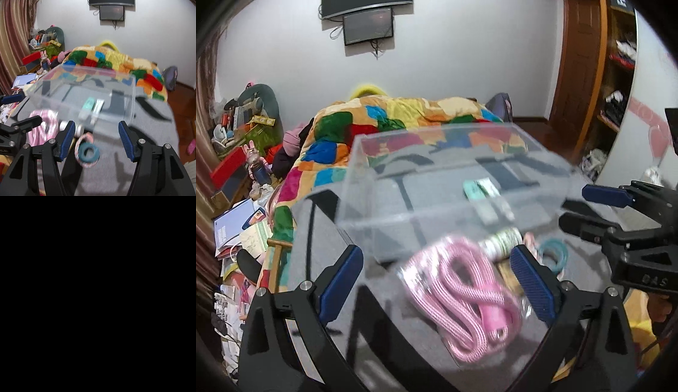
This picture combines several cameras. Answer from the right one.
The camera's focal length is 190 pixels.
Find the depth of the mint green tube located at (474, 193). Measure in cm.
24.0 centimeters

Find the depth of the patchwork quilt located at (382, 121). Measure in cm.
70.1 centimeters

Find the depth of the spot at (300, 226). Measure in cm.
21.2 centimeters

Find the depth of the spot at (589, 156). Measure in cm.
112.8 centimeters

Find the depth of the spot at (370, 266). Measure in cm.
18.0 centimeters

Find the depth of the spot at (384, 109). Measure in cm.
72.7 centimeters

